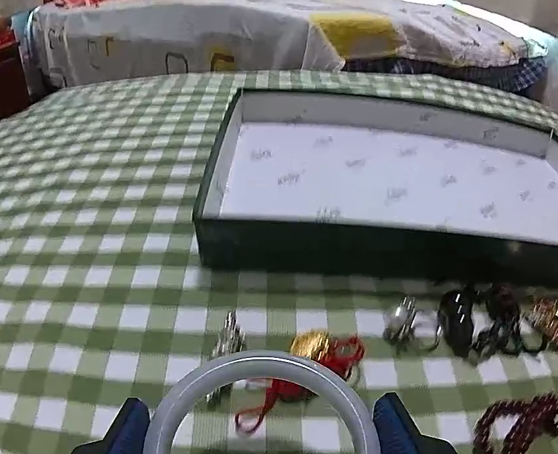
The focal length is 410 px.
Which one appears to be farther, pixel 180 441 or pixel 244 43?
pixel 244 43

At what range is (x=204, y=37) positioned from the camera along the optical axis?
791 mm

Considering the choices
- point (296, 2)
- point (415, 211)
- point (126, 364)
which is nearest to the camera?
point (126, 364)

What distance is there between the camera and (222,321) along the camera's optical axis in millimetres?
186

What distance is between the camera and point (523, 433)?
0.421ft

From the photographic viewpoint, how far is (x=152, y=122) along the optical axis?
0.385m

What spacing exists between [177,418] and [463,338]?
0.442 ft

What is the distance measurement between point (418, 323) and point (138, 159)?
0.818ft

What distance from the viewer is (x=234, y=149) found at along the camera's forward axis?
32.2 centimetres

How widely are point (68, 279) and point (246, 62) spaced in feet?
2.081

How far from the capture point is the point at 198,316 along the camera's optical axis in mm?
188

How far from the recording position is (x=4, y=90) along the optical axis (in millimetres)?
1636

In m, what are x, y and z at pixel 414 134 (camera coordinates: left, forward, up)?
(-0.130, 0.371, 0.093)

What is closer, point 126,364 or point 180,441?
point 180,441

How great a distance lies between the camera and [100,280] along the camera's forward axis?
20.6cm

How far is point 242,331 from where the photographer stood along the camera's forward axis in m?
0.181

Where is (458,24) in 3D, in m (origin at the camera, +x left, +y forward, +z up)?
(-0.599, 1.150, 0.711)

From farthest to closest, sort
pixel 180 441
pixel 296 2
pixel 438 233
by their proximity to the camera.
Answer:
pixel 296 2, pixel 438 233, pixel 180 441

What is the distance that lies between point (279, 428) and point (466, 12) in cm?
197.4

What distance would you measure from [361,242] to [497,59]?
128.0cm

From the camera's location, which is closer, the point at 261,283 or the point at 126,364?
the point at 126,364

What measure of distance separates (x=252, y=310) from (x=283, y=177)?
0.409 feet

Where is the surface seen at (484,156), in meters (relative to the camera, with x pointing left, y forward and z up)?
(-0.197, 0.352, 0.075)
